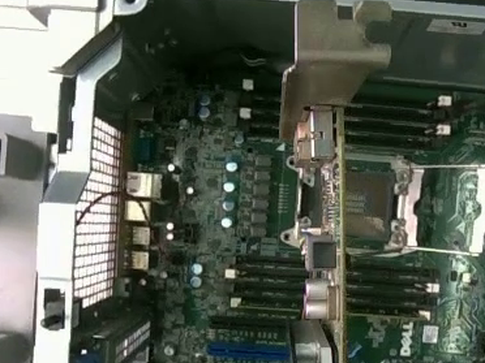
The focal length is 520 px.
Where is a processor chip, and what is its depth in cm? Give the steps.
Location: (369, 197)
Opposite edges: (367, 239), (371, 171)
Size in the image = √((371 − 367)² + (239 − 171)²) = 68 px
Real size ≈ 5.0 cm
Distance from the camera = focal length × real size / size in the image = 520 × 5.0 / 68 = 38.2 cm
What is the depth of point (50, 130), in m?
0.25
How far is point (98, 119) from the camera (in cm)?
29.2
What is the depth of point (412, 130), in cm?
37.9
